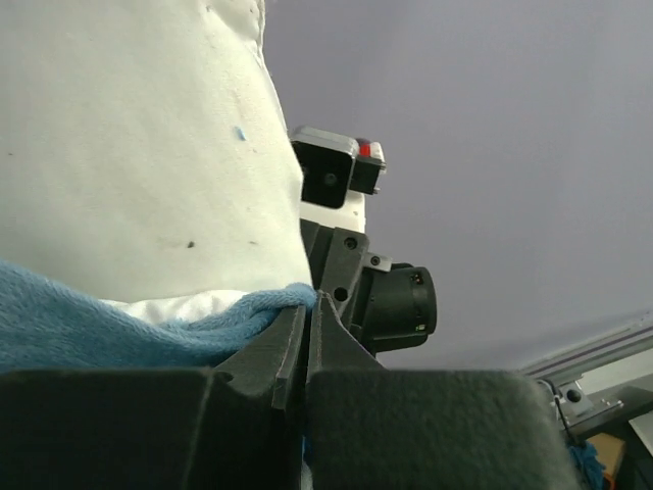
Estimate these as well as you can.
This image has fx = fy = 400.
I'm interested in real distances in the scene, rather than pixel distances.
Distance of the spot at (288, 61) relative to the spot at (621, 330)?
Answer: 73.9 cm
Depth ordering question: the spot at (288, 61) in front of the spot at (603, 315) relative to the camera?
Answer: yes
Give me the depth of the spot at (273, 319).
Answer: 12.0 cm
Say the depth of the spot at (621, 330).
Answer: 71.1 cm
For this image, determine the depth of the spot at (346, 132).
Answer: 64.2 cm
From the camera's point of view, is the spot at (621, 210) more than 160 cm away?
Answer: no
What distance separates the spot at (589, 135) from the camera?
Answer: 59.7 cm
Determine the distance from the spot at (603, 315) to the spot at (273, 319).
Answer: 78.2 cm
